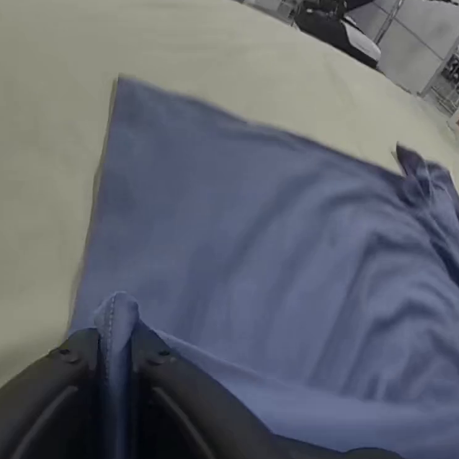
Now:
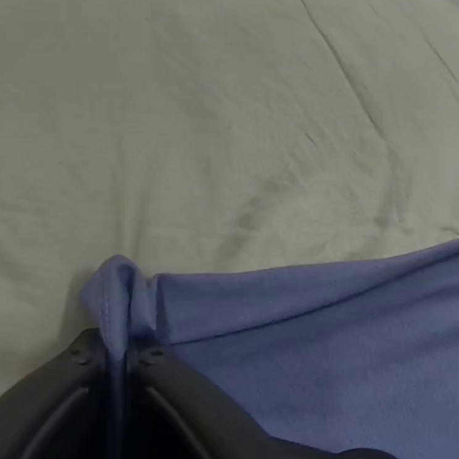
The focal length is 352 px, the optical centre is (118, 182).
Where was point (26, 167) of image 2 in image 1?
[96, 158]
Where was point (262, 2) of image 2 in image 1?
[221, 112]
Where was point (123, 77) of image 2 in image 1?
[139, 135]
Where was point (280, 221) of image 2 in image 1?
[198, 200]
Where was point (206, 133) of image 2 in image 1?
[172, 163]
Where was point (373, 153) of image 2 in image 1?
[265, 189]
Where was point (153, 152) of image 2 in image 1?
[147, 164]
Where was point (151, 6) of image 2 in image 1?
[158, 107]
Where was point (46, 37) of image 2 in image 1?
[107, 112]
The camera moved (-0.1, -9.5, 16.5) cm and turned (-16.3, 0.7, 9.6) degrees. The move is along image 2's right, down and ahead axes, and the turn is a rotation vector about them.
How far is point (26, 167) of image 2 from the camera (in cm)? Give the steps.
Match in image 1: (96, 158)
Lens distortion: small
Without the rotation = (96, 158) rotated by (16.3, -0.7, -9.6) degrees = (77, 58)
Parallax in y = 58 - 167 = -109 px
Pixels from centre = 58 - 182 = -124 px
Depth = (focal length × move down - pixels from centre × move ahead) / parallax = (352 × (-9.5) - (-124) × 16.5) / (-109) = (-3344 - (-2046)) / (-109) = -1298 / (-109) = 11.9 cm
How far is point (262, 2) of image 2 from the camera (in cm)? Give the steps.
Match in image 1: (221, 112)
Lens distortion: too large to triangulate
Depth by eye ≈ 20.7 cm
